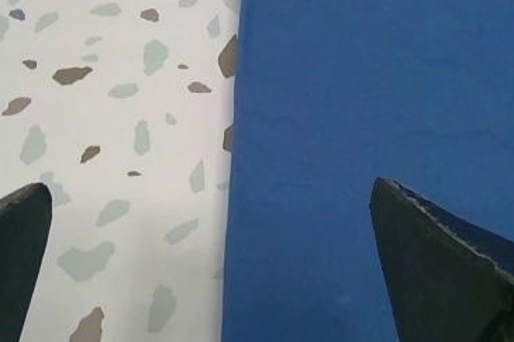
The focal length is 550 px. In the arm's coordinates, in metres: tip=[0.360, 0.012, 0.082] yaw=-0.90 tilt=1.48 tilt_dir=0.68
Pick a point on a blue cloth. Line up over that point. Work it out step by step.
Blue cloth: pixel (464, 20)
Where the gripper would land: (235, 279)
Offset right in the picture ≈ 0.112 m
Offset up in the picture ≈ 0.123 m
Picture right, in the arm's axes = (cos(yaw), sin(yaw)) = (cos(-0.90), sin(-0.90)) = (0.622, -0.783)
Picture up, in the arm's axes = (-sin(yaw), cos(yaw)) = (0.783, 0.622)
Move = offset right · picture right + offset up · picture up = 0.112 · (0.622, -0.783) + 0.123 · (0.783, 0.622) = (0.166, -0.011) m
Target = tip + move = (0.360, 0.012) + (0.166, -0.011) = (0.526, 0.001) m
Length of the move = √(0.166² + (-0.011)²) = 0.166 m
Lined up to begin with (within 0.02 m)? 0.166 ≥ 0.02, so no
